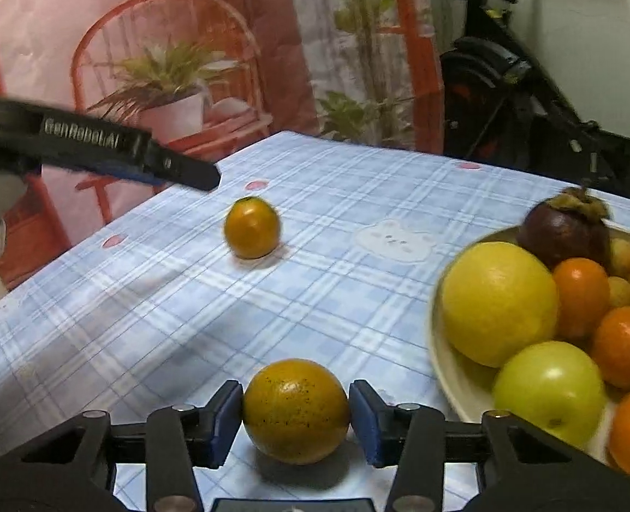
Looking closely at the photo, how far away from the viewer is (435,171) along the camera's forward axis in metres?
0.390

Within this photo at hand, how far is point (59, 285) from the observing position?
32.0 cm

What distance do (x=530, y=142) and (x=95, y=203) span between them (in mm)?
1093

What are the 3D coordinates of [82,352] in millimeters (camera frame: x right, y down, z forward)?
(-158, 63, 238)

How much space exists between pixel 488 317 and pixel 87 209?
85.1 cm

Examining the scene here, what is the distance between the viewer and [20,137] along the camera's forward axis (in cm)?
12.6

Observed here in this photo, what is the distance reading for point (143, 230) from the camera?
381mm

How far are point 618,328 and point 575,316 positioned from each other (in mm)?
24

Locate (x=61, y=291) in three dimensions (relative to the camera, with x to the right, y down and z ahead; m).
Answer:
(-0.225, 0.028, 0.312)

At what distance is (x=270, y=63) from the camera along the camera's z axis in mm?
835

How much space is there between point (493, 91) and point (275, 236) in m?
0.941

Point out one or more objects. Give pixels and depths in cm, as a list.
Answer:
- mangosteen [564,234]: 18.3 cm
- beige plate [458,396]: 15.5 cm
- larger speckled orange [295,410]: 12.3 cm

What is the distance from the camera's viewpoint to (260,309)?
251 mm

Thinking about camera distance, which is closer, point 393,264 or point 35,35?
point 393,264

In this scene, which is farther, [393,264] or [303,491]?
[393,264]

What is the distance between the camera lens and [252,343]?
22.6 cm

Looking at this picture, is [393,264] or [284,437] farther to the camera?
[393,264]

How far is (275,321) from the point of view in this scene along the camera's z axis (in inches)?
9.40
